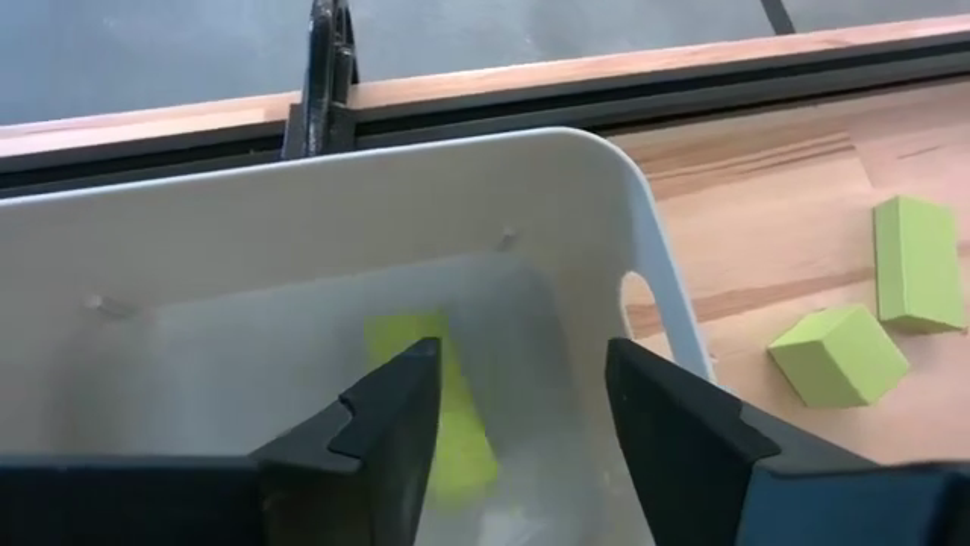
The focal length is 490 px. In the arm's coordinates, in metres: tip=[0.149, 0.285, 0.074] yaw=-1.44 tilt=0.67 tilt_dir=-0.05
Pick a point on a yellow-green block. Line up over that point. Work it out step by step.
Yellow-green block: pixel (452, 413)
Where the gripper would land: (484, 394)
Offset right in the picture ≈ -0.012 m
Offset up in the picture ≈ -0.007 m
Picture right, in the arm's axes = (cos(yaw), sin(yaw)) = (cos(-1.44), sin(-1.44)) = (0.130, -0.991)
Picture up, in the arm's axes = (-sin(yaw), cos(yaw)) = (0.991, 0.130)
Move = offset right × picture right + offset up × picture up = -0.012 × (0.130, -0.991) + (-0.007) × (0.991, 0.130) = (-0.008, 0.011) m
Target = tip + move = (0.149, 0.285) + (-0.008, 0.011) = (0.141, 0.296) m
Distance to move = √((-0.008)² + 0.011²) = 0.014 m
Lined up before the move (within 0.02 m)? 0.014 < 0.02, so yes
